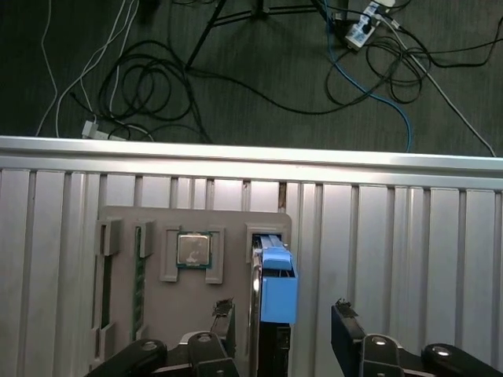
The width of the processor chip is 0.033 meters.
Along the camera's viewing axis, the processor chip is 0.320 meters out.
